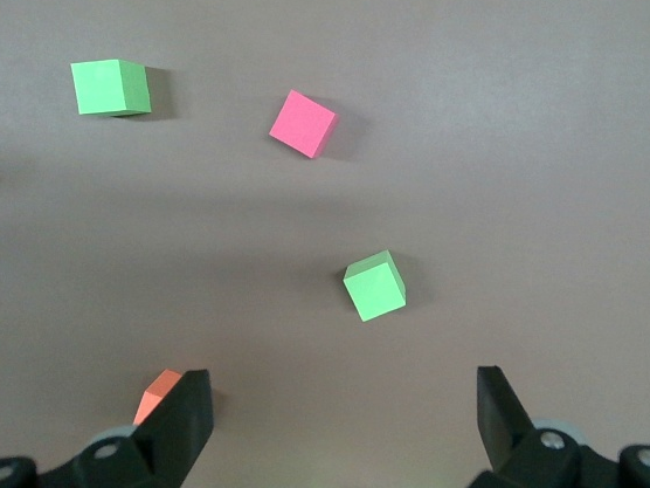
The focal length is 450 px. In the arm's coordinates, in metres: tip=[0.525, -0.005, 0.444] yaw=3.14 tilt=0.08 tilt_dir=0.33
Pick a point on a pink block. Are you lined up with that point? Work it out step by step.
Pink block: at (304, 125)
Where the gripper would land: (388, 206)
Offset right in the picture ≈ -0.097 m
Offset up in the picture ≈ 0.106 m
Picture right, in the arm's axes = (cos(yaw), sin(yaw)) = (cos(3.14), sin(3.14)) = (-1.000, 0.002)
Picture up, in the arm's axes = (-sin(yaw), cos(yaw)) = (-0.002, -1.000)
Move = offset right × picture right + offset up × picture up = -0.097 × (-1.000, 0.002) + 0.106 × (-0.002, -1.000) = (0.097, -0.106) m
Target = tip + move = (0.525, -0.005) + (0.097, -0.106) = (0.622, -0.111) m
Distance to move = √(0.097² + (-0.106)²) = 0.144 m
Lined up (within 0.02 m)? 0.144 ≥ 0.02, so no
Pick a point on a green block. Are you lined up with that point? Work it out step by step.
Green block: at (374, 283)
Where the gripper would land: (388, 206)
Offset right in the picture ≈ -0.016 m
Offset up in the picture ≈ -0.084 m
Picture right, in the arm's axes = (cos(yaw), sin(yaw)) = (cos(3.14), sin(3.14)) = (-1.000, 0.002)
Picture up, in the arm's axes = (-sin(yaw), cos(yaw)) = (-0.002, -1.000)
Move = offset right × picture right + offset up × picture up = -0.016 × (-1.000, 0.002) + (-0.084) × (-0.002, -1.000) = (0.016, 0.084) m
Target = tip + move = (0.525, -0.005) + (0.016, 0.084) = (0.541, 0.079) m
Distance to move = √(0.016² + 0.084²) = 0.086 m
Lined up (within 0.02 m)? 0.086 ≥ 0.02, so no
